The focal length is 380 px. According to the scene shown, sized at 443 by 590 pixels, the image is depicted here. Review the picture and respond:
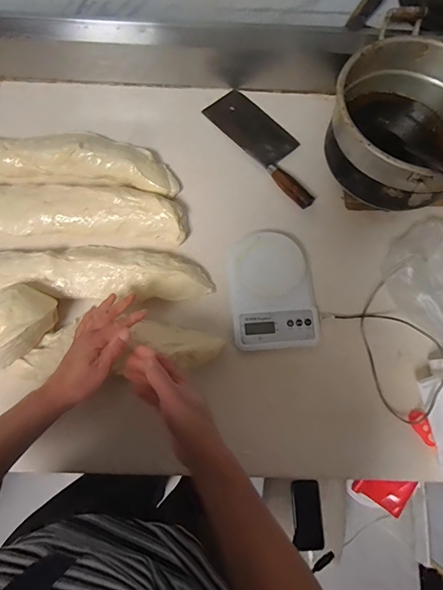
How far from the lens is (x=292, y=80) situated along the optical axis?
2.531 ft

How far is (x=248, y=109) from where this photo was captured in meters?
0.762

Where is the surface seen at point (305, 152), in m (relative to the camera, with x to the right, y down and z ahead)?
(0.169, -0.290, 0.748)

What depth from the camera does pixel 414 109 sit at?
72.6 centimetres

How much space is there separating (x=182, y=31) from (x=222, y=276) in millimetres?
473

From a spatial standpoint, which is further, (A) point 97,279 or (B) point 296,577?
(A) point 97,279

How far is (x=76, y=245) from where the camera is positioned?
0.686 metres

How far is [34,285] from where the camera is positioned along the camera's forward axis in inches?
23.94

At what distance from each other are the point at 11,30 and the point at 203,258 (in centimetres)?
55.4

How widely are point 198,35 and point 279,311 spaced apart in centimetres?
54.6

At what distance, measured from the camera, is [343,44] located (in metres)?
0.708

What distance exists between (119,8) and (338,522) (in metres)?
1.322

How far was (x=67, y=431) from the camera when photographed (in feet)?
1.991

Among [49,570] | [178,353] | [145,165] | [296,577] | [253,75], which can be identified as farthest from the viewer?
[253,75]

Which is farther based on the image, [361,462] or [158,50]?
[158,50]

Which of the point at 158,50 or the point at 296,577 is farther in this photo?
the point at 158,50

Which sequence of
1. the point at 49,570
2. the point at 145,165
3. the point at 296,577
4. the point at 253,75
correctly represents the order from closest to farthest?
the point at 49,570 → the point at 296,577 → the point at 145,165 → the point at 253,75

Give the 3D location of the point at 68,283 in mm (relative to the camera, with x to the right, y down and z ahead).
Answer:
(-256, -21, 624)

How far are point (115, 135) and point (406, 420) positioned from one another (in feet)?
2.474

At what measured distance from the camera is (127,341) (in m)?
0.486

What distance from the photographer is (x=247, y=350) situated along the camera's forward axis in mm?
635

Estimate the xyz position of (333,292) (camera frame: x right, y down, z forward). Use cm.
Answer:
(20.2, -0.7, 69.6)

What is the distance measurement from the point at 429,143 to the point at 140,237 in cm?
59.4
